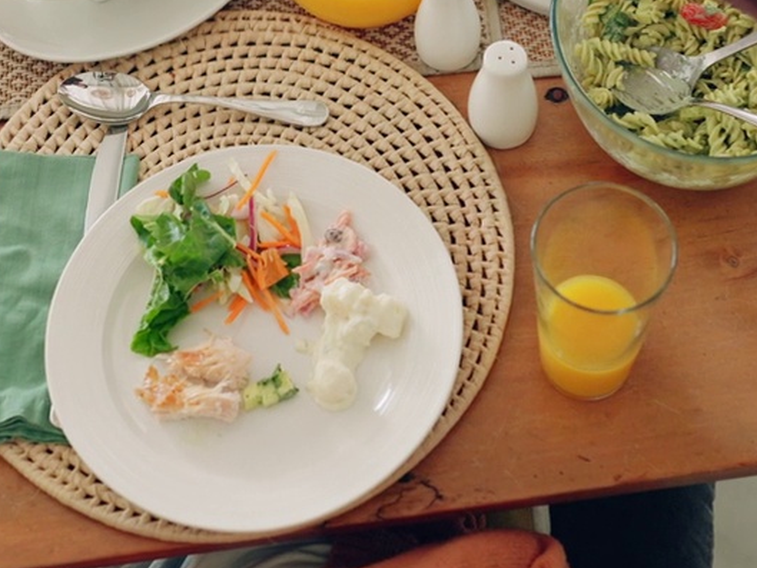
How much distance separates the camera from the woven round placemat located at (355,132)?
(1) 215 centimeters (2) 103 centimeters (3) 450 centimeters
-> 2
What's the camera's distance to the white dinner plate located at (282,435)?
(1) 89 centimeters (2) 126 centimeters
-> 1
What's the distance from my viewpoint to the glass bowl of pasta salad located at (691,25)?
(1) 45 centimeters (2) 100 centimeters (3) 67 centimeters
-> 2
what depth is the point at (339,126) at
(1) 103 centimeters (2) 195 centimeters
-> 1
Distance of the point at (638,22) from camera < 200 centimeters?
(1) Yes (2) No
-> 1
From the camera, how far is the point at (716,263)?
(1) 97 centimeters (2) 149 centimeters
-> 1
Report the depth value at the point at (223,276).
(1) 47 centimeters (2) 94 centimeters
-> 2
